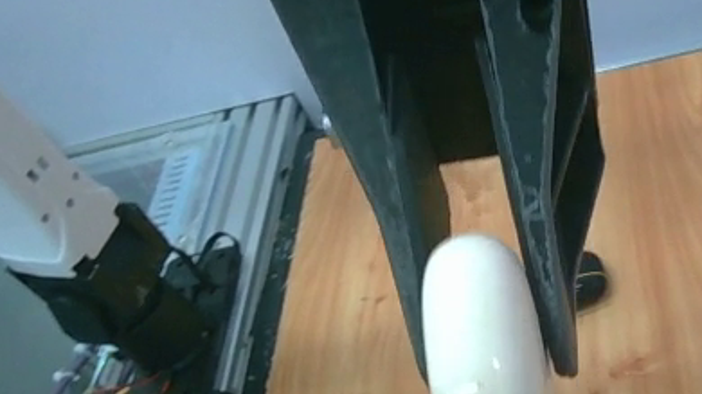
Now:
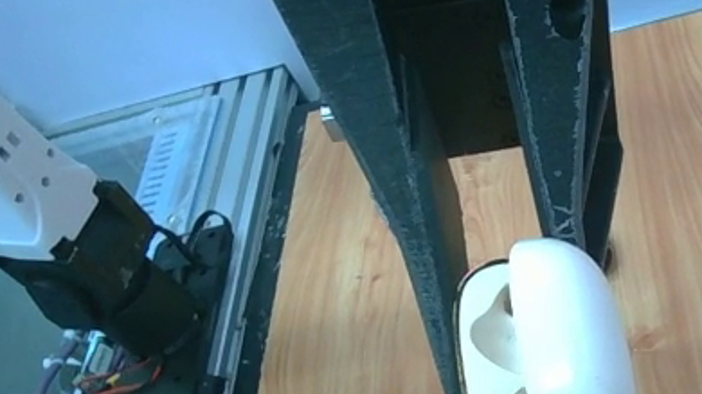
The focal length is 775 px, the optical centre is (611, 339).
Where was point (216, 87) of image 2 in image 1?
[227, 113]
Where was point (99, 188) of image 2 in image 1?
[120, 209]
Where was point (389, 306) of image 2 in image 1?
[392, 328]
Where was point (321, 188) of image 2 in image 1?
[328, 211]
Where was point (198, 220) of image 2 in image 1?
[209, 241]
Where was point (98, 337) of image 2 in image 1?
[108, 352]
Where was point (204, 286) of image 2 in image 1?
[213, 305]
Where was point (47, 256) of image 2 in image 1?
[69, 273]
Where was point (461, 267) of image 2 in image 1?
moved
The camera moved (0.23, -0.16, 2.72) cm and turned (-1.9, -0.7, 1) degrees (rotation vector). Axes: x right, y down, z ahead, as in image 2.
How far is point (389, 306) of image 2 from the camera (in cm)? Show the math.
Match in image 1: (392, 328)
Lens distortion: small
Without the rotation = (392, 328) rotated by (1.9, 0.7, -1) degrees = (402, 306)
Shift in x = 402 − 389 = 13 px
Pixels from centre = 402 − 611 = -209 px
Depth = (focal length × move right − pixels from centre × move ahead) / shift = (775 × 0.23 − (-209) × 2.72) / 13 = (178.25 − (-568.48)) / 13 = 746.73 / 13 = 57.4 cm
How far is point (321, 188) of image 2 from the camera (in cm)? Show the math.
Match in image 1: (328, 211)
Lens distortion: small
Without the rotation = (328, 211) rotated by (1.9, 0.7, -1) degrees = (335, 190)
Shift in x = 335 − 321 = 14 px
Pixels from centre = 335 − 611 = -276 px
Depth = (focal length × move right − pixels from centre × move ahead) / shift = (775 × 0.23 − (-276) × 2.72) / 14 = (178.25 − (-750.72)) / 14 = 928.97 / 14 = 66.4 cm
